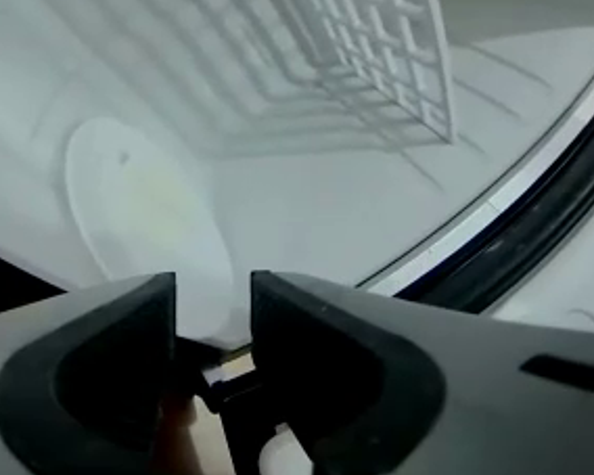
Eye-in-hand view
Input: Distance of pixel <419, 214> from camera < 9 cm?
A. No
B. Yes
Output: A.
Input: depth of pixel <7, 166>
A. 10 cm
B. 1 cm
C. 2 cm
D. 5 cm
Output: A.
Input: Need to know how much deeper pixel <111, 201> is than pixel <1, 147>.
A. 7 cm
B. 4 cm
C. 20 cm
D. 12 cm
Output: A.
